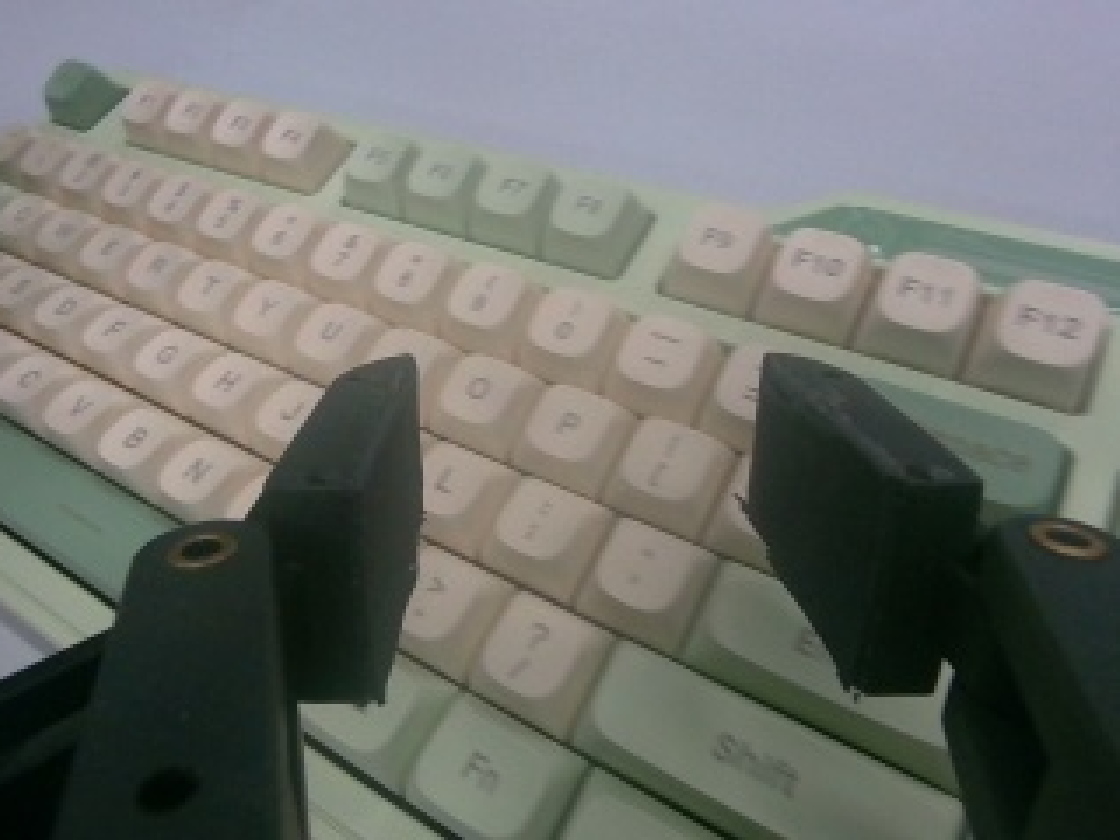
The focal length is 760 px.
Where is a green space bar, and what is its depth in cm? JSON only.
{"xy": [64, 509], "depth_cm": 14.8}
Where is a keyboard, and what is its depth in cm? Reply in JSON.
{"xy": [204, 246], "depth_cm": 18.5}
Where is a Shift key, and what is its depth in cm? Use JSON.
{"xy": [698, 743], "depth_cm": 10.4}
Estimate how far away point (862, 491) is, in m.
0.075
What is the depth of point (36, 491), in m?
0.152
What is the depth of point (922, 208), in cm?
15.1
